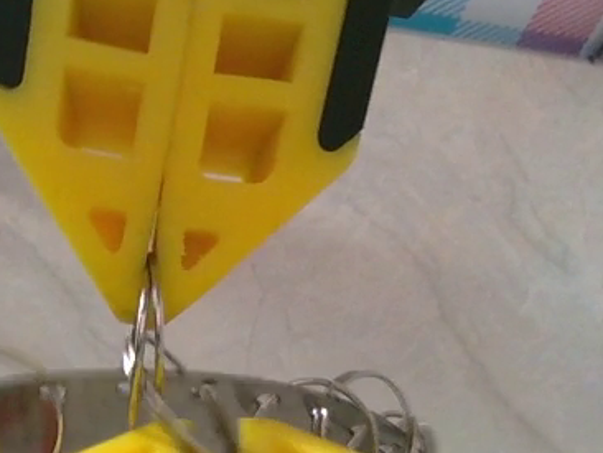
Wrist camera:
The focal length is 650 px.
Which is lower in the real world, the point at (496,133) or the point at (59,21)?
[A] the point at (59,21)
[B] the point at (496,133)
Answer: [B]
